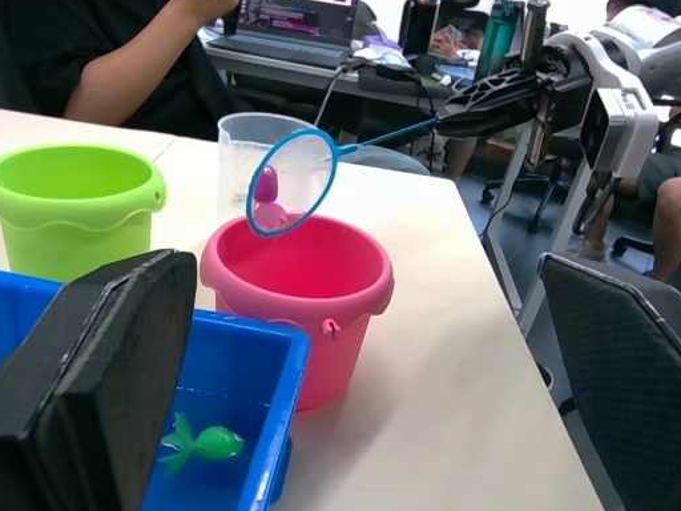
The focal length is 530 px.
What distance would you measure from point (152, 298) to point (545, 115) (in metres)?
0.320

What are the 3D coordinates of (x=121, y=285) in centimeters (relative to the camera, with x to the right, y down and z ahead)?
(-3.0, 0.4, 7.2)

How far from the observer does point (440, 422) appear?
34.5 cm

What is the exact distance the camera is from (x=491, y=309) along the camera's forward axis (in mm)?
465

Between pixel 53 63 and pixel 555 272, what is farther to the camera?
pixel 53 63

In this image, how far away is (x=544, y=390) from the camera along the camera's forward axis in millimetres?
376

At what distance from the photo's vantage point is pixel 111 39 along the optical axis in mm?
868

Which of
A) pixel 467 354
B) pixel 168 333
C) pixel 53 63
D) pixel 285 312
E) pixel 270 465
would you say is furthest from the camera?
pixel 53 63

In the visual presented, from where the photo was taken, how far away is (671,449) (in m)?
0.063

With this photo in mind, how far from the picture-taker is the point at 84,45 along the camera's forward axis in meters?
0.830

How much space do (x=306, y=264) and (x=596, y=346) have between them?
0.292 m

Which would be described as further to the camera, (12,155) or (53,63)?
(53,63)

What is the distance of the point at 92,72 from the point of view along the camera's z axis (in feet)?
2.712

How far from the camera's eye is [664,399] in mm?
64

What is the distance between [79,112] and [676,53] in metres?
0.826

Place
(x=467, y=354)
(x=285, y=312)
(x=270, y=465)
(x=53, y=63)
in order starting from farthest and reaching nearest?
(x=53, y=63), (x=467, y=354), (x=285, y=312), (x=270, y=465)

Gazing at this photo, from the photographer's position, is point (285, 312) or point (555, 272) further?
point (285, 312)

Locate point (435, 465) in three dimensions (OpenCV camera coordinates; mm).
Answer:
(57, 125, 315)

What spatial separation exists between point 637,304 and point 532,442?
30.0cm

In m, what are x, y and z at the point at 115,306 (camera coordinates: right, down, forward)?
(-0.028, 0.006, 0.067)

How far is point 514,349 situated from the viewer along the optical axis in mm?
416

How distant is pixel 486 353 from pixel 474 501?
13.7cm

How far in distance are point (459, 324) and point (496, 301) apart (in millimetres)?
59
